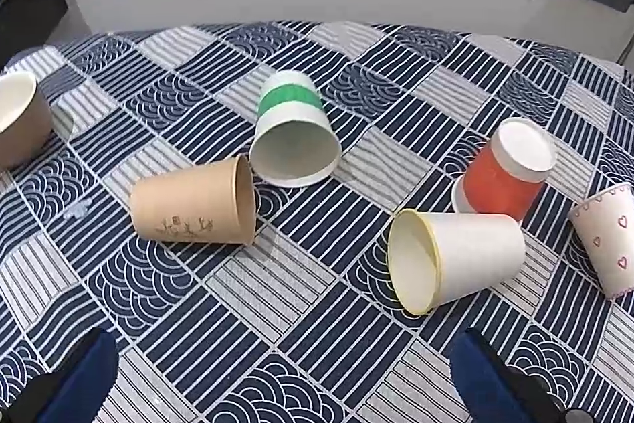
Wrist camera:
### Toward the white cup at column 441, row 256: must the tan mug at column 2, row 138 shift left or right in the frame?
right

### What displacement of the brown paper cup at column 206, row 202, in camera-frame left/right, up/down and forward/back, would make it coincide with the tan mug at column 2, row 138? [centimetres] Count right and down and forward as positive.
-21.7, -6.5, 4.6

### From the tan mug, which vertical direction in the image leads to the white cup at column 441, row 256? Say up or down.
down

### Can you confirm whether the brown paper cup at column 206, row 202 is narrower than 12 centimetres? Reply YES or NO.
YES

